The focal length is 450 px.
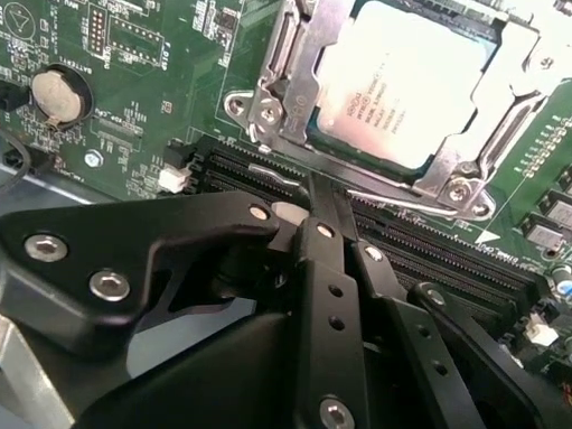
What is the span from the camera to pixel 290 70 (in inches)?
5.56

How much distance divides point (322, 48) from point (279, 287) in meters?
0.073

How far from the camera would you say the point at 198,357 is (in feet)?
0.240

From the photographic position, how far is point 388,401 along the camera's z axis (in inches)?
3.21

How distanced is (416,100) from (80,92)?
121mm

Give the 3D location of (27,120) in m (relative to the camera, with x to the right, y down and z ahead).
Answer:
(-0.107, -0.039, 0.184)

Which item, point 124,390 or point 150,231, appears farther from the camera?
point 150,231

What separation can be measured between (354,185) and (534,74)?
0.219 feet

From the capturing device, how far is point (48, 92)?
0.547ft

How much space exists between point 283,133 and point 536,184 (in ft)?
0.287

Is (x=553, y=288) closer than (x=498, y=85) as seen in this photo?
No

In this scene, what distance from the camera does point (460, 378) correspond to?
0.280 ft

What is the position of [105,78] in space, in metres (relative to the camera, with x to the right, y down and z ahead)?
(-0.067, -0.050, 0.165)

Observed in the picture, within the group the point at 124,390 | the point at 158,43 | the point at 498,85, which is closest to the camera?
the point at 124,390

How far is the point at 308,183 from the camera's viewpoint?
15.2 cm

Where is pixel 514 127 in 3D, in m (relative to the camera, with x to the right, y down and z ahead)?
(0.070, -0.027, 0.135)

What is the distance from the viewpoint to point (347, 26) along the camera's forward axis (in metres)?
0.130

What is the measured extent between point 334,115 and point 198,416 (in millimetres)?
105

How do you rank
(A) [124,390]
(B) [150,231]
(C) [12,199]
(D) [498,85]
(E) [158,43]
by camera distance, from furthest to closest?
(C) [12,199], (E) [158,43], (D) [498,85], (B) [150,231], (A) [124,390]

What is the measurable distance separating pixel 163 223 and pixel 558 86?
0.121 meters

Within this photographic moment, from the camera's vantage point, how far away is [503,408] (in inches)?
3.78

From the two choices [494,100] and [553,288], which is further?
[553,288]

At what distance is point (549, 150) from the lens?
14.2 centimetres
